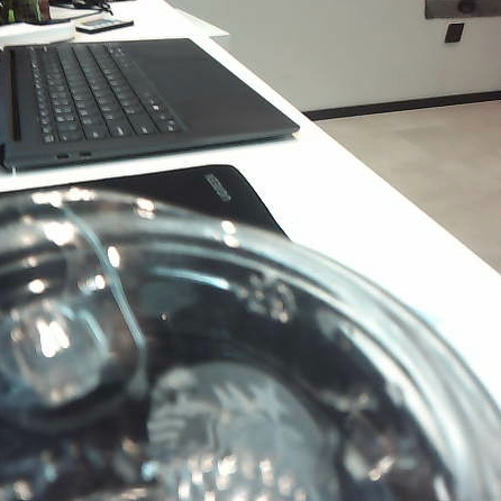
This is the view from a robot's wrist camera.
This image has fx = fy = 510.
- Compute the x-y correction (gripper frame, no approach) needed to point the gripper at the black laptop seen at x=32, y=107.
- left: 0.132 meters and down: 0.032 meters
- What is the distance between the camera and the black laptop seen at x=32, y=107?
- approx. 0.412 meters
